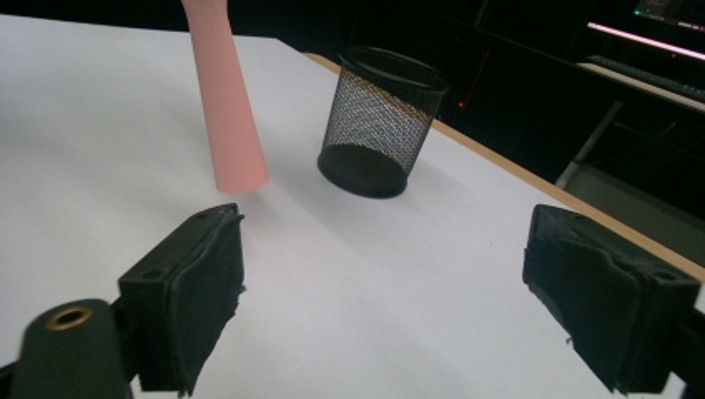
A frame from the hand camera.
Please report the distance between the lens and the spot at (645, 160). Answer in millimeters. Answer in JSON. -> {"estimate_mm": 1364}
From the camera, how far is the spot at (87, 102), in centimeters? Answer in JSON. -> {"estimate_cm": 30.0}
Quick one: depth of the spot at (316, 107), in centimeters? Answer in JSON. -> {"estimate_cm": 43.1}
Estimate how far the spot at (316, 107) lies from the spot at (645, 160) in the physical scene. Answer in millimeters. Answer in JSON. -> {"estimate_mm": 1490}
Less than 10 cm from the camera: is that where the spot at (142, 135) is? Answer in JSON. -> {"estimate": false}
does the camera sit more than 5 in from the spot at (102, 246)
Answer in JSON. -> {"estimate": true}
